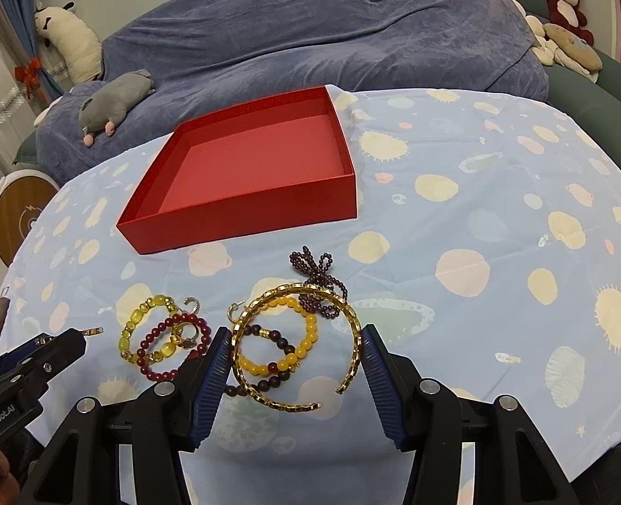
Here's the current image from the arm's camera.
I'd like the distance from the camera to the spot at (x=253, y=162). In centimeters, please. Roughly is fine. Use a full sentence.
Along the camera's viewing axis, the spot at (x=253, y=162) is 35 cm out.
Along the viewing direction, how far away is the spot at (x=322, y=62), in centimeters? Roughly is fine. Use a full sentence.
The camera sees the spot at (x=322, y=62) at a depth of 78 cm.
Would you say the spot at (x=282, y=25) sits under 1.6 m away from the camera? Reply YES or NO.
YES
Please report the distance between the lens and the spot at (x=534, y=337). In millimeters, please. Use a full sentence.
The distance from the camera to the spot at (x=534, y=337) is 153 mm.
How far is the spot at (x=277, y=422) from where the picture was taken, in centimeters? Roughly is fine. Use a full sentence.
Seen from the camera, the spot at (x=277, y=422) lies at a depth of 16 cm.
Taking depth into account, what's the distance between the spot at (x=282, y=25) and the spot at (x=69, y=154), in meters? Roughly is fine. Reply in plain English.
Straight-line distance, the spot at (x=282, y=25) to the spot at (x=69, y=154): 1.09 m.
